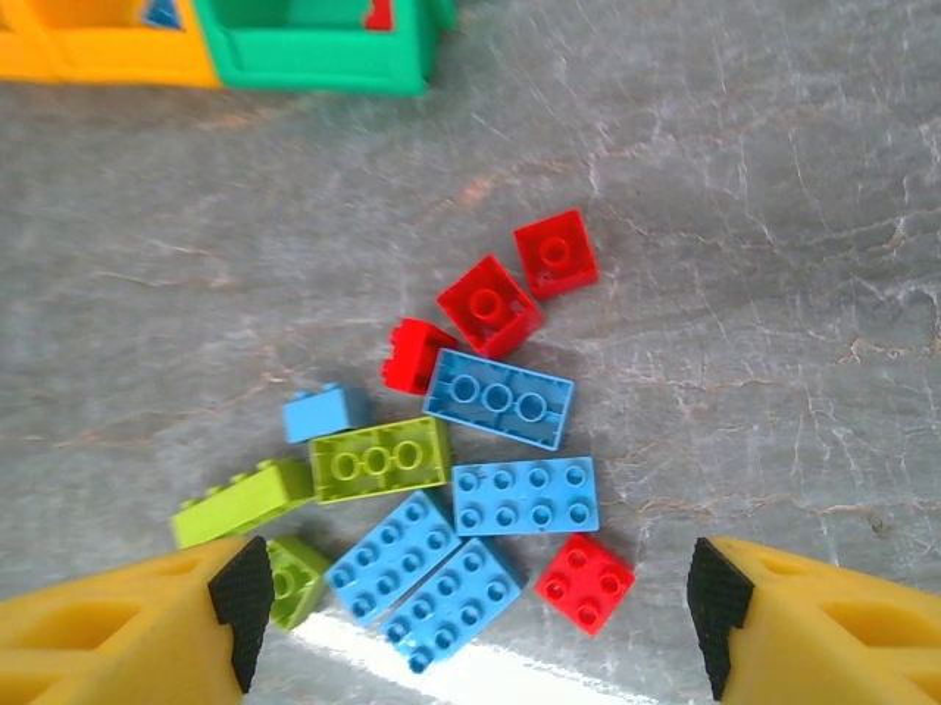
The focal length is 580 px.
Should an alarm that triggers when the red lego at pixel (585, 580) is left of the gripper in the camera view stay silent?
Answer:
Yes
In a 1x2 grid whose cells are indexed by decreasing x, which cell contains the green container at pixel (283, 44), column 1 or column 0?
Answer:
Column 1
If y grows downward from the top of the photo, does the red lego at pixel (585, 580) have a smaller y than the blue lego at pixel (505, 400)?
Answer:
No
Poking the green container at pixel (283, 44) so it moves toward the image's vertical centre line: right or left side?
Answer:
Left
